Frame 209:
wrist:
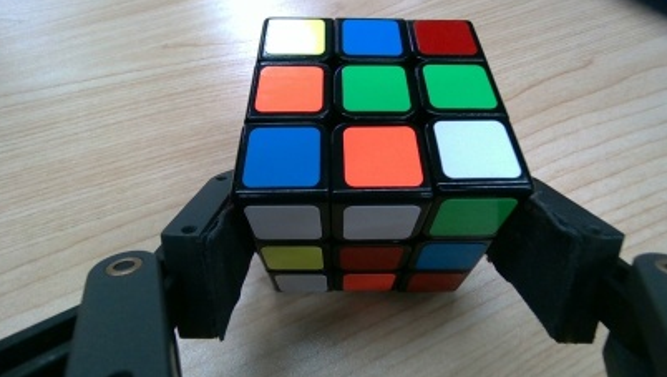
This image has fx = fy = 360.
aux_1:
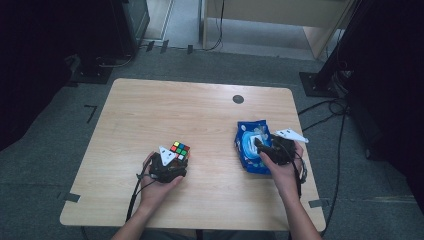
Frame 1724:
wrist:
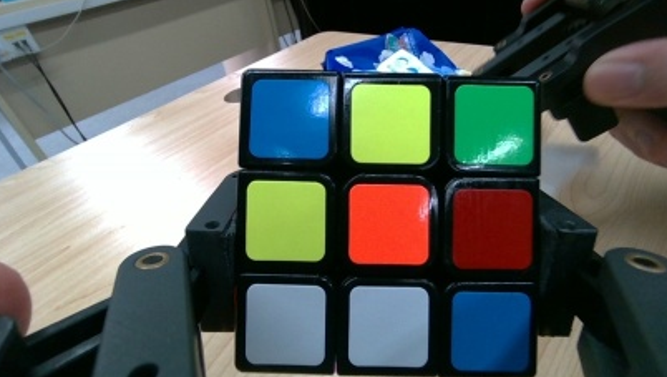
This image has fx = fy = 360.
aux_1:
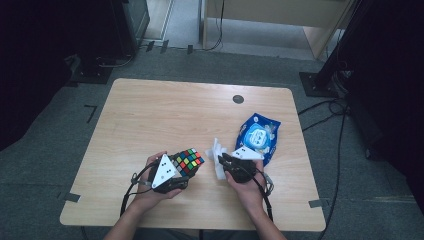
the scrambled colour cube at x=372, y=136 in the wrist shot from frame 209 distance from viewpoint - 7 centimetres.
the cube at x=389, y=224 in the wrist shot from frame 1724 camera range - 7 centimetres.
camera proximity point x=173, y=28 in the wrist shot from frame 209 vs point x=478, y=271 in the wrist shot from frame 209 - Point x=478, y=271 in the wrist shot from frame 209.
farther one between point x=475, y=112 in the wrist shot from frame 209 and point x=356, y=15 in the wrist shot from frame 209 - Point x=356, y=15 in the wrist shot from frame 209.
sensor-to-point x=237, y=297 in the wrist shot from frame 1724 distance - 7 centimetres.
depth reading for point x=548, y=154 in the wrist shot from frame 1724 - 27 centimetres.
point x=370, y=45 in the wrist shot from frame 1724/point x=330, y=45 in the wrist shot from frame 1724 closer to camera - Point x=370, y=45 in the wrist shot from frame 1724.
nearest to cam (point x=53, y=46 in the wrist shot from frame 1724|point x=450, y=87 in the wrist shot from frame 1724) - Point x=450, y=87 in the wrist shot from frame 1724.
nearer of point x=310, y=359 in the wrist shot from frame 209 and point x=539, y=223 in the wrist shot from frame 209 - Point x=539, y=223 in the wrist shot from frame 209.
